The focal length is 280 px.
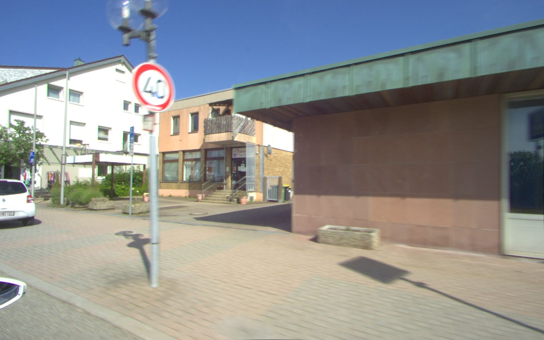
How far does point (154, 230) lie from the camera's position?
7.98m

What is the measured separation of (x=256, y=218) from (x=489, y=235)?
6.83 m

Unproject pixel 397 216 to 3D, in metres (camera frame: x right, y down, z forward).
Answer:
(2.66, 0.85, 5.93)

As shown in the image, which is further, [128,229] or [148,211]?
[148,211]

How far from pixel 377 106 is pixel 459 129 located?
1.61 meters

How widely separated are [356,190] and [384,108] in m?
1.84

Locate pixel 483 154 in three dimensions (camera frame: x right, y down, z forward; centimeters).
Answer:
(394, -37, 520)

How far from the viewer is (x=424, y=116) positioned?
5.71 m

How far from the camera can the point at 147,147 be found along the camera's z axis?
2909 cm

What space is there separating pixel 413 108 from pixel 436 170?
133 centimetres

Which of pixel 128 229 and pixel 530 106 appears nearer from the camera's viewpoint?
pixel 530 106

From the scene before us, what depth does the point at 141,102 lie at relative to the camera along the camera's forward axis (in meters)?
3.45

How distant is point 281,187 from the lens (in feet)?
57.4

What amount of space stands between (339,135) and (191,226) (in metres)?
5.22

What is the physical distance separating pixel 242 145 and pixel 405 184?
14.0 meters

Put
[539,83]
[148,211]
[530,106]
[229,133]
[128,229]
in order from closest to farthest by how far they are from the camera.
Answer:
[539,83], [530,106], [128,229], [148,211], [229,133]

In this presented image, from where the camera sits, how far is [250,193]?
17.8 m

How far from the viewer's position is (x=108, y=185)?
2272cm

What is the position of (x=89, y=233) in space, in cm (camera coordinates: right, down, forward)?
(-505, 153, 767)

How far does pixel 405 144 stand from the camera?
587cm

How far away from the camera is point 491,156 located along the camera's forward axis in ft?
16.8

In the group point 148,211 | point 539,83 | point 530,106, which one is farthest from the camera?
point 148,211

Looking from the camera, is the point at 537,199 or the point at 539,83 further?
the point at 537,199
